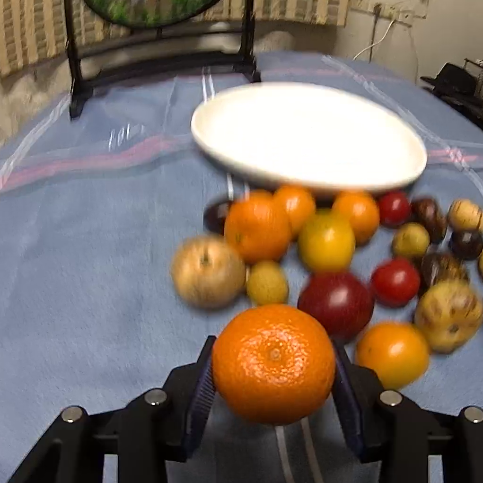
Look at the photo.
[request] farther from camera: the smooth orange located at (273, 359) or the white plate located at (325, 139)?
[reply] The white plate
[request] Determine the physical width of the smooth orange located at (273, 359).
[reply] About 42 mm
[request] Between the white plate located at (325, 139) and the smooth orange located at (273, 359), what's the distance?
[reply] About 288 mm
